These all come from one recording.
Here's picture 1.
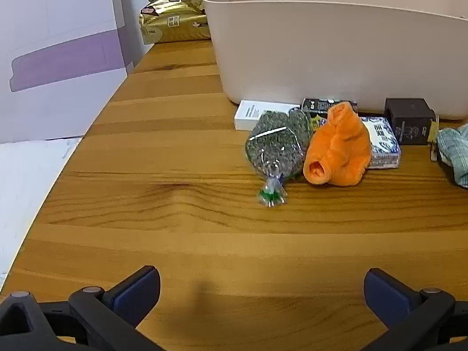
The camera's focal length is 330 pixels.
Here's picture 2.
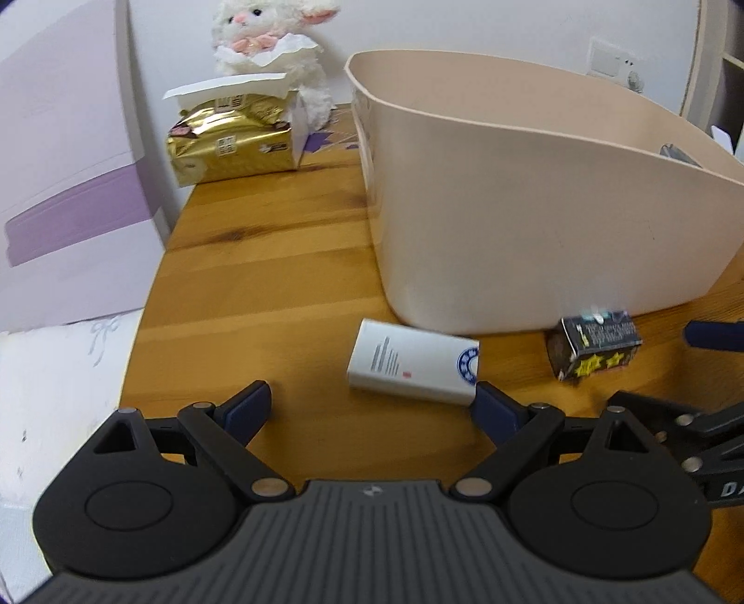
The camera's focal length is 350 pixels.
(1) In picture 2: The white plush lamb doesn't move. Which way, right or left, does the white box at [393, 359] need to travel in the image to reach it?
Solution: left
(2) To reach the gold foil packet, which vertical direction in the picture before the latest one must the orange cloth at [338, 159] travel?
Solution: up
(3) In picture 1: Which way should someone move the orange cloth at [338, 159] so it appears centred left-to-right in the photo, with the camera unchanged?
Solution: left
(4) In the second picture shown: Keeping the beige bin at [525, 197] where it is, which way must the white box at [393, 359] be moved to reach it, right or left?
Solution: right
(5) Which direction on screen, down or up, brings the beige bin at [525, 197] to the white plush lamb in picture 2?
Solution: up
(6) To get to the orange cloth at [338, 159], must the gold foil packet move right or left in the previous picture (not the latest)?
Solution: right
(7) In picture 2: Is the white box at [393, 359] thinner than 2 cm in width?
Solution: no
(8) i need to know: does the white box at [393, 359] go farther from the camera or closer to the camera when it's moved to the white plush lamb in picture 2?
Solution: farther
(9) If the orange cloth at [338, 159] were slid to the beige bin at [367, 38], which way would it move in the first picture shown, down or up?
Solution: up
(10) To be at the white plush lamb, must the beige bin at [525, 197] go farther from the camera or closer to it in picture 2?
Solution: farther
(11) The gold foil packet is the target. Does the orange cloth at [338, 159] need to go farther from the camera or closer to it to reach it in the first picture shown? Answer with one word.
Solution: farther
